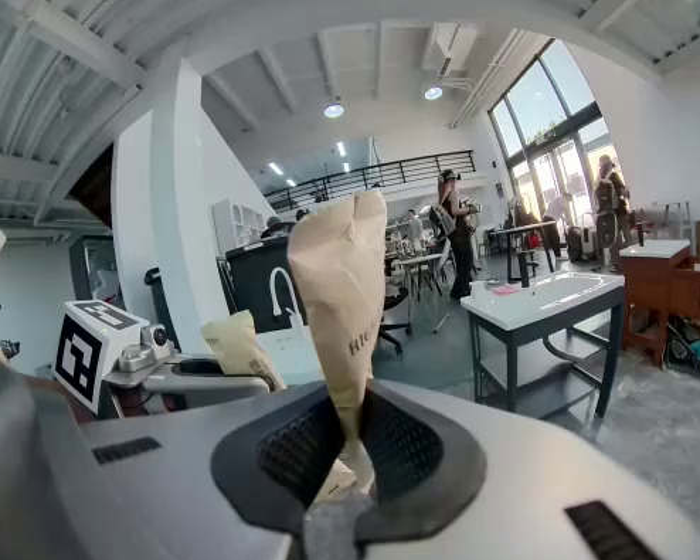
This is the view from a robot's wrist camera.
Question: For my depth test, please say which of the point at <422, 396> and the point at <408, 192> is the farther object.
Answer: The point at <408, 192>.

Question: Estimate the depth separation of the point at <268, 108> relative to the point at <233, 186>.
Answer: Approx. 1.81 metres.

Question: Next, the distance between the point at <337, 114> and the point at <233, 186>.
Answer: Approx. 3.94 metres.

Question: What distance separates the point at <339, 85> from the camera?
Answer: Approx. 4.43 metres.

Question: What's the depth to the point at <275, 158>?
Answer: Approx. 5.54 metres.

